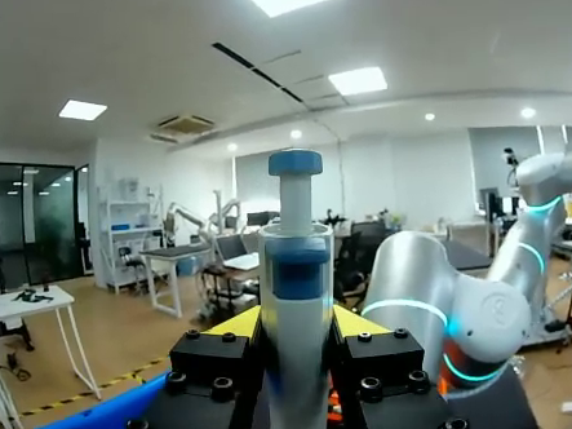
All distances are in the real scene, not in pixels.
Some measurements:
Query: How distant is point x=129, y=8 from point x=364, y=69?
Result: Around 233 centimeters, point to point.
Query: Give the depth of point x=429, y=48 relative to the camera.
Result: Estimated at 202 centimeters.
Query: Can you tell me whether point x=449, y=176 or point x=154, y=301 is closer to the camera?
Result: Point x=154, y=301.
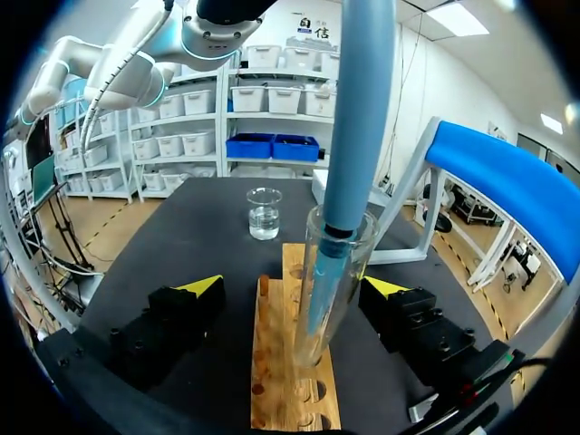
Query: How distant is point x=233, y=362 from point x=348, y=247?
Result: Around 21 centimeters, point to point.
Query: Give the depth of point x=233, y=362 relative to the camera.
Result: Estimated at 16 centimeters.
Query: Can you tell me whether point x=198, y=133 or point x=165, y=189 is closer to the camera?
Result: Point x=198, y=133.
